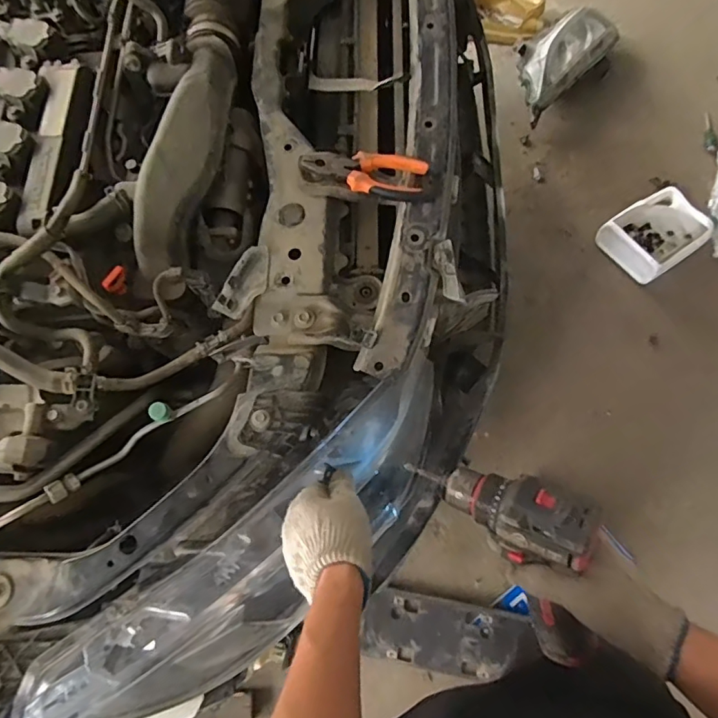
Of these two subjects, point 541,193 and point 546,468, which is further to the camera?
point 541,193

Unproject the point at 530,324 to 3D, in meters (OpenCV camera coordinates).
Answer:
(0.498, -0.100, 1.451)

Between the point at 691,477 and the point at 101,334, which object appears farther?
the point at 691,477

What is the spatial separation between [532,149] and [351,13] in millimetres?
1100

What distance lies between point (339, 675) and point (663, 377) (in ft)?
4.416

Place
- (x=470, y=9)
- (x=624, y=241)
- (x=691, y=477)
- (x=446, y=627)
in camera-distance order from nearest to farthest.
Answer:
(x=470, y=9)
(x=446, y=627)
(x=691, y=477)
(x=624, y=241)

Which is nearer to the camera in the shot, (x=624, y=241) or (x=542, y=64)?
(x=624, y=241)

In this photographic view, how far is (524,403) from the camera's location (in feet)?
4.446

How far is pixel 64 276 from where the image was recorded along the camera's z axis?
0.535 m

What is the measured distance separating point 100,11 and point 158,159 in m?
0.286

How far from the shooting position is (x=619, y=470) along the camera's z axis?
4.314 ft

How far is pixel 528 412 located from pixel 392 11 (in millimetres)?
990

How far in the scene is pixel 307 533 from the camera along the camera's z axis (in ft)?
1.450

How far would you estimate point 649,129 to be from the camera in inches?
66.28

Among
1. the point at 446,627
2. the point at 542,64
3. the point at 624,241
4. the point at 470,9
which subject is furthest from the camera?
the point at 542,64

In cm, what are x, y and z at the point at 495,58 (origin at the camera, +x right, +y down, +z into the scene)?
(47.2, -104.1, 172.5)

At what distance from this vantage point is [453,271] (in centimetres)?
57.7

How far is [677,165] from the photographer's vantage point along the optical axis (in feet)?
5.265

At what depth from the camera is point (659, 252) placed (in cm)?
151.2

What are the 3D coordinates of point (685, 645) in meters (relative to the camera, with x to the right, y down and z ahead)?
(0.256, 0.225, 0.391)

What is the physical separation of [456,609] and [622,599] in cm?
83.6

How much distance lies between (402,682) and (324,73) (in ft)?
3.873

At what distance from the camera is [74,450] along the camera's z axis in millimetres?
540
